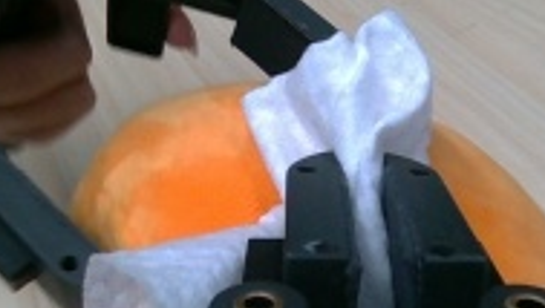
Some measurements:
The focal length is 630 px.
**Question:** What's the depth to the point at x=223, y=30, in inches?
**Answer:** 14.5 inches.

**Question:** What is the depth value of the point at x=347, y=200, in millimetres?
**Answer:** 88 millimetres.

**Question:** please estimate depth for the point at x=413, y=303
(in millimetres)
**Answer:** 75 millimetres.

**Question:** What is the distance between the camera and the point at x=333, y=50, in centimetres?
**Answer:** 14.5 centimetres.

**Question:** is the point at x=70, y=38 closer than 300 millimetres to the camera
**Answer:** Yes.

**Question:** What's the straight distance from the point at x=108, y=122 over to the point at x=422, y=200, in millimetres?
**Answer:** 253 millimetres.

